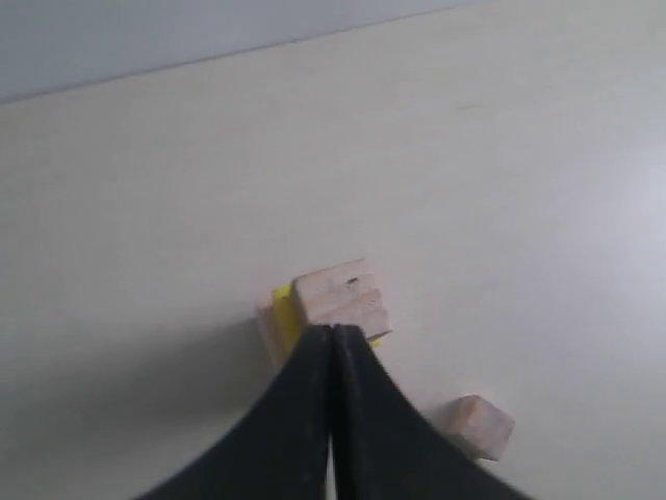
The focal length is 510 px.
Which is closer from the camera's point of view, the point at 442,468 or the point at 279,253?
the point at 442,468

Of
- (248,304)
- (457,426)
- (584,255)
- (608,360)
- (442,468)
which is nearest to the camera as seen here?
(442,468)

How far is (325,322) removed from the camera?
306 millimetres

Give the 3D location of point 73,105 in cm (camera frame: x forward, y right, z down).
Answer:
(53.5, -26.7, -12.5)

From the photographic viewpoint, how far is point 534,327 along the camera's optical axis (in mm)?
530

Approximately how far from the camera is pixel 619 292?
0.560m

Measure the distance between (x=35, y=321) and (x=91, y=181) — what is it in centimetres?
14.0

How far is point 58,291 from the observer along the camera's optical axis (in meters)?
0.471

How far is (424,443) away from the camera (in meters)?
0.072

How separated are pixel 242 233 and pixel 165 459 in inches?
8.34

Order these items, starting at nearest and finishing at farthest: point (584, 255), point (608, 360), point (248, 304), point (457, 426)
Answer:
point (457, 426) < point (248, 304) < point (608, 360) < point (584, 255)

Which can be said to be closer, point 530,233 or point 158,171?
point 158,171

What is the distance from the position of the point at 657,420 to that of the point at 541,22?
0.495 metres

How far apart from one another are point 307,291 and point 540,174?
39.9 cm

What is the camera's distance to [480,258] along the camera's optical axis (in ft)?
1.801

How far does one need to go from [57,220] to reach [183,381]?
196mm

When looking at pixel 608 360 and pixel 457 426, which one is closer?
pixel 457 426

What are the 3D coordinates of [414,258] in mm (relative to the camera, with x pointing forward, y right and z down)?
(537, 88, 33)

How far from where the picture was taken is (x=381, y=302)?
319 mm

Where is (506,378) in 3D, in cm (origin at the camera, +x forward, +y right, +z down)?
(50.6, 17.2, 14.9)

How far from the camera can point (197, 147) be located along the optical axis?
1.778ft

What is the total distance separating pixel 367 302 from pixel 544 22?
0.551 metres

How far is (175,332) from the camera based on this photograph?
473 millimetres
